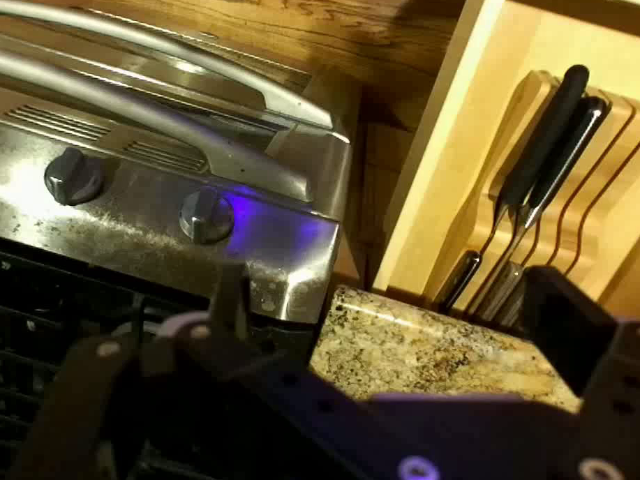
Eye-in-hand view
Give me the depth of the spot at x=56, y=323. From the viewpoint of this photo, the spot at x=56, y=323 is 51.1 centimetres away.
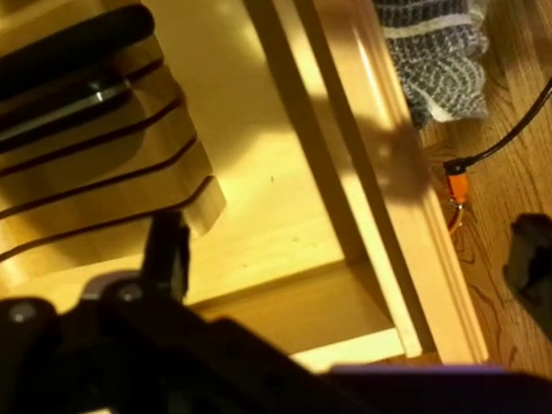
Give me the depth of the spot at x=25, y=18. From the viewpoint of this photo, the spot at x=25, y=18 is 32.5 centimetres away.
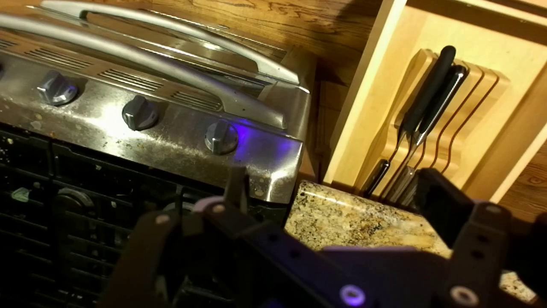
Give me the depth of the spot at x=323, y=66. From the viewpoint of this photo, the spot at x=323, y=66 is 129.2 centimetres away.
